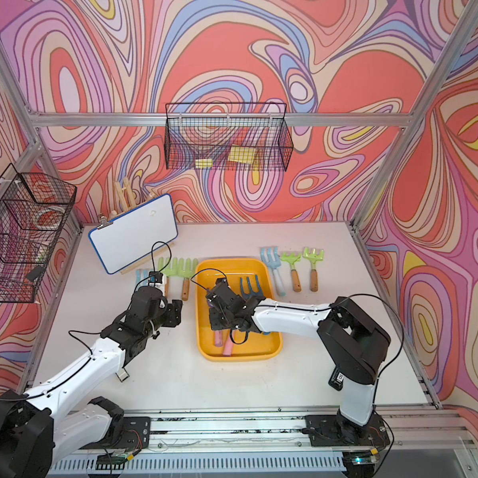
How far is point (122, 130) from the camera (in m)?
0.962
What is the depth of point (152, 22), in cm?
75.3
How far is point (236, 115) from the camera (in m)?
0.893
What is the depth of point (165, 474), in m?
0.695
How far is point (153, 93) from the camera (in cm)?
87.9
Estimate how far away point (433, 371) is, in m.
0.856
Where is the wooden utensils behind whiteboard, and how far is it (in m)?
(123, 198), 0.907 m
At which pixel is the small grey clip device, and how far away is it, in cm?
(122, 374), 82.3 cm
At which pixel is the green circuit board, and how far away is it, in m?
(115, 459), 0.718 m
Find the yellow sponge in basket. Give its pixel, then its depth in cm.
(245, 155), 91.4 cm
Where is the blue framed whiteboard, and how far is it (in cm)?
(127, 239), 66.5 cm
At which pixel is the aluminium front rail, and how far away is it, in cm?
(269, 445), 73.9 cm
